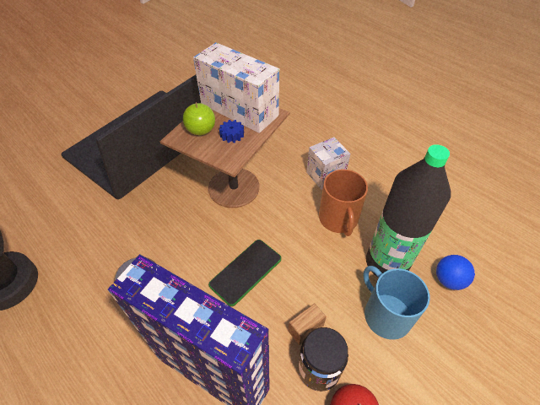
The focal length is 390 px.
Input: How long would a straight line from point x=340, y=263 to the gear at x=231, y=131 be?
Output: approx 34.2 cm
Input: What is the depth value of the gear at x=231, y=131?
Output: Roughly 73.7 cm from the viewpoint.
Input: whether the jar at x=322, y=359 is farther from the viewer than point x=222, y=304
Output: Yes.
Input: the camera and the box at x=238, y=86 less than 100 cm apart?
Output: Yes.
